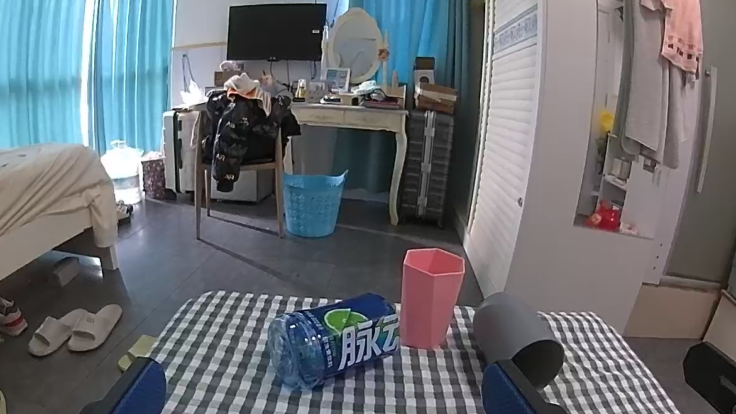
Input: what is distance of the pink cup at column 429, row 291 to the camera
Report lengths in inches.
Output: Roughly 15 in.
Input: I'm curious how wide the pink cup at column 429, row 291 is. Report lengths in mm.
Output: Roughly 57 mm.
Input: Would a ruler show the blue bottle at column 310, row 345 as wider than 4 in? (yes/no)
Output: No.
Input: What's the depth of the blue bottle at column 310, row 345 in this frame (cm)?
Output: Roughly 31 cm.
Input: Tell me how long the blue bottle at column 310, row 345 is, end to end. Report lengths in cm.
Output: Roughly 12 cm.
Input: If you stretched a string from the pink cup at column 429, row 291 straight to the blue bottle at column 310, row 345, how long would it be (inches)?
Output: Roughly 5 in.
